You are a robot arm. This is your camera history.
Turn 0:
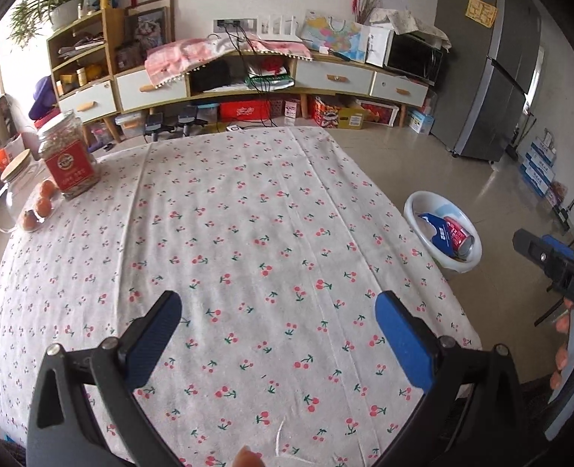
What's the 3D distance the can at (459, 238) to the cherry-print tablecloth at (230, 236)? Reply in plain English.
~403 mm
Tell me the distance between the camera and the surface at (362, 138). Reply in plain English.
About 1184 mm from the camera.
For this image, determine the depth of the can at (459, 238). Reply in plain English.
Depth: 352 mm.
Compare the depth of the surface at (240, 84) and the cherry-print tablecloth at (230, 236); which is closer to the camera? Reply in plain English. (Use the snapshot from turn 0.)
The cherry-print tablecloth at (230, 236), it seems.
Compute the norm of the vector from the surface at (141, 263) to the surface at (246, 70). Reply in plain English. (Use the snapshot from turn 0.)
They're about 1184 mm apart.
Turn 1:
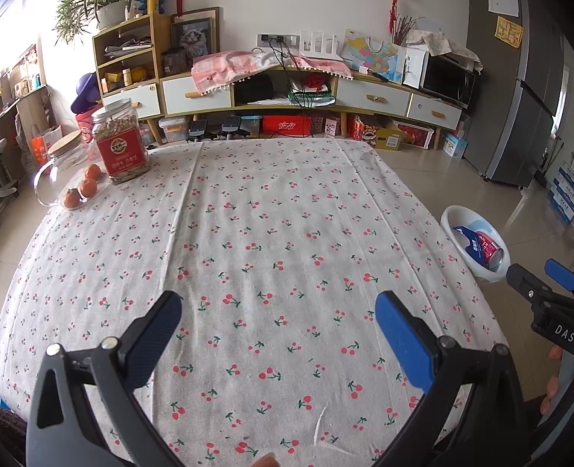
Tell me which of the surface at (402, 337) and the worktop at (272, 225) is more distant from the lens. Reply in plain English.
The worktop at (272, 225) is farther.
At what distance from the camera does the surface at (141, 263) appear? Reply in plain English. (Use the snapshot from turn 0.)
About 241 mm from the camera.
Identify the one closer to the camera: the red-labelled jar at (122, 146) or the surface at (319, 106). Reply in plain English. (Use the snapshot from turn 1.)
That's the red-labelled jar at (122, 146).
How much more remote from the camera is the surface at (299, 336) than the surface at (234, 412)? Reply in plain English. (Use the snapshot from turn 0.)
Just about 56 mm.
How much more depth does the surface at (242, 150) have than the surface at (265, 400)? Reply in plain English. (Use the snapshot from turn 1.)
Around 283 mm, I think.
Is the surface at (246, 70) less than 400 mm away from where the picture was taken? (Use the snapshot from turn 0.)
nope
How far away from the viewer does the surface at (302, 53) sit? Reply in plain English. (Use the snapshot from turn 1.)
Depth: 1003 mm.
